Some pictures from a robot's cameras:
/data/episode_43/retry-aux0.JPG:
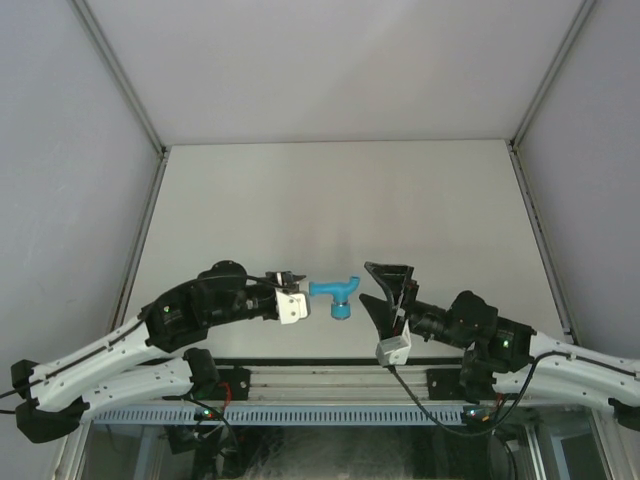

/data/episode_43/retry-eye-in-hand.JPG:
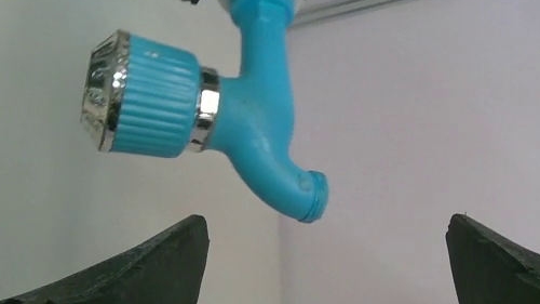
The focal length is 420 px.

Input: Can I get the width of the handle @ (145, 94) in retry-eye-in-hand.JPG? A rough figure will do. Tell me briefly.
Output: Maybe 37 mm.
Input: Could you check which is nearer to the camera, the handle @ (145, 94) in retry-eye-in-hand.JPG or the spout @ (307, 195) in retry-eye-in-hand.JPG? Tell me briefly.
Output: Should be the handle.
